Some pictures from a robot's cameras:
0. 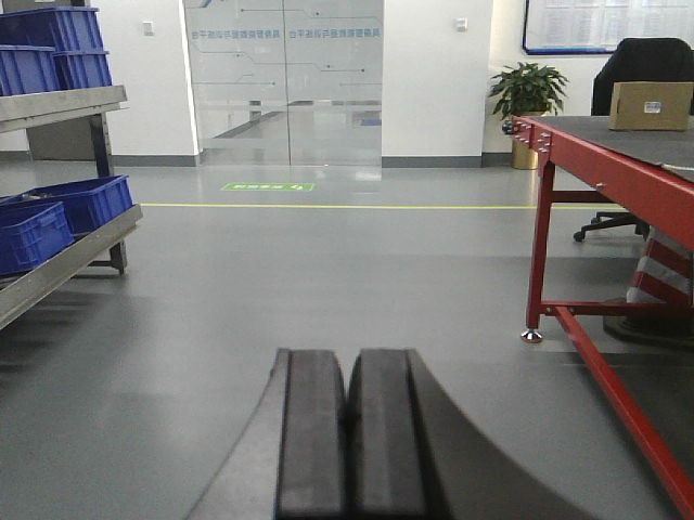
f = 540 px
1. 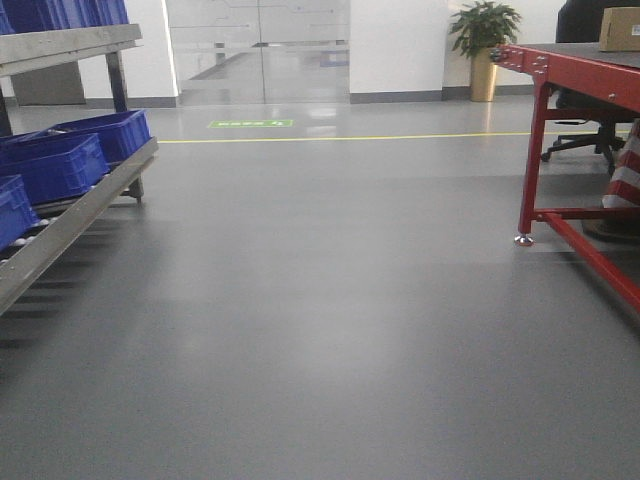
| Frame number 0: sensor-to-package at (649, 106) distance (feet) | 5.6 |
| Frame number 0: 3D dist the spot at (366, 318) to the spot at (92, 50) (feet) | 5.0 |
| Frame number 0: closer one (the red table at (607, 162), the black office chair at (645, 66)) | red table |
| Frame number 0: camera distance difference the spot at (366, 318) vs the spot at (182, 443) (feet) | 2.2 |
